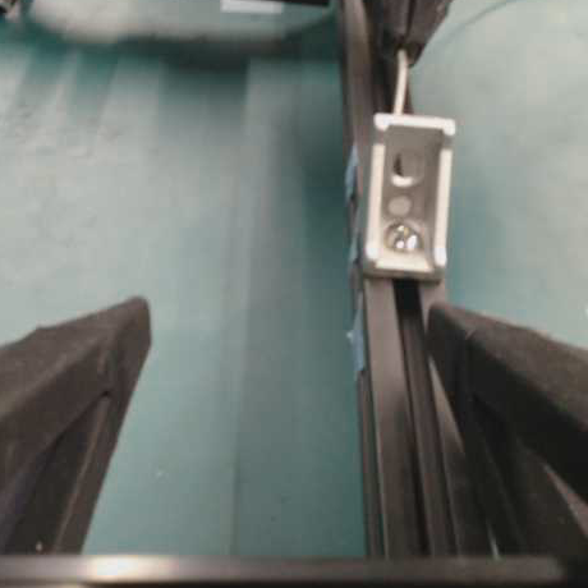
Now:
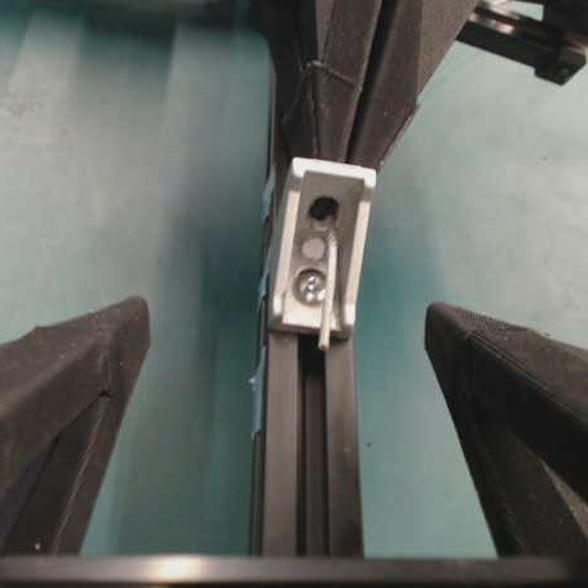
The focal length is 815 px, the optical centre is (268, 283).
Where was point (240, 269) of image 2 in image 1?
[328, 255]
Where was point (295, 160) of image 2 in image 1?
[377, 116]
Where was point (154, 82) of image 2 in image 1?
[232, 106]
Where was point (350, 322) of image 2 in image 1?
[442, 263]
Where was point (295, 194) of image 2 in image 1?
[380, 147]
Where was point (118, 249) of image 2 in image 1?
[211, 244]
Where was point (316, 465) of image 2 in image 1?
[421, 388]
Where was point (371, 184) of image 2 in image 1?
[450, 133]
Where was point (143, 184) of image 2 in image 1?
[230, 190]
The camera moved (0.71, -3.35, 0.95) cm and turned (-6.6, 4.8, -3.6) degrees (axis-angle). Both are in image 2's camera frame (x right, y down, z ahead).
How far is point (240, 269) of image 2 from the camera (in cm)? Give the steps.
Same point in image 1: (328, 255)
Lens distortion: small
With the camera's turn undone = (328, 255) rotated by (6.6, -4.8, 3.6) degrees = (264, 162)
Disparity in y = 162 - 269 = -107 px
Pixels from centre = 162 - 283 = -121 px
Depth = (focal length * move down - pixels from centre * move ahead) / disparity = (815 * (-3.35) - (-121) * 0.95) / (-107) = (-2730.25 - (-114.95)) / (-107) = -2615.3 / (-107) = 24.4 cm
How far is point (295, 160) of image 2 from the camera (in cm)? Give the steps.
Same point in image 1: (377, 116)
Lens distortion: small
With the camera's turn undone = (377, 116) rotated by (6.6, -4.8, 3.6) degrees = (324, 22)
Disparity in y = 22 - 160 = -138 px
Pixels from centre = 22 - 283 = -261 px
Depth = (focal length * move down - pixels from centre * move ahead) / disparity = (815 * (-3.35) - (-261) * 0.95) / (-138) = (-2730.25 - (-247.95)) / (-138) = -2482.3 / (-138) = 18.0 cm
